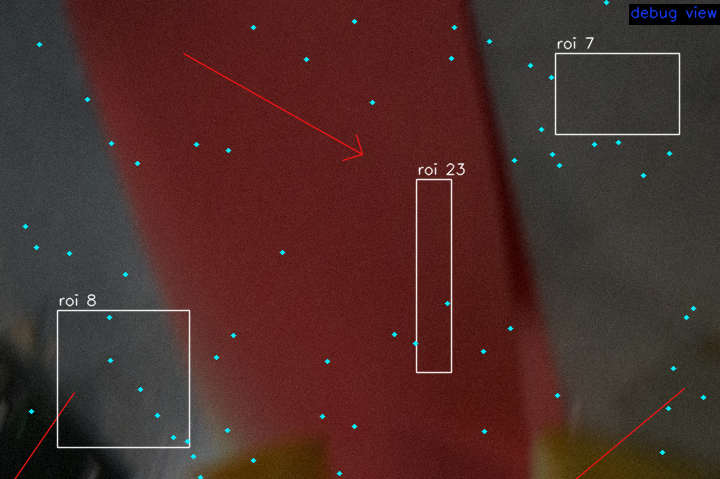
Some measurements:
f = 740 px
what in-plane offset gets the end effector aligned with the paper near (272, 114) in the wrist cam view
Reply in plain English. 2.3 cm left and 3.5 cm up.
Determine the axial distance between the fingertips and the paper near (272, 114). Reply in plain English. The paper near (272, 114): 3.5 cm.
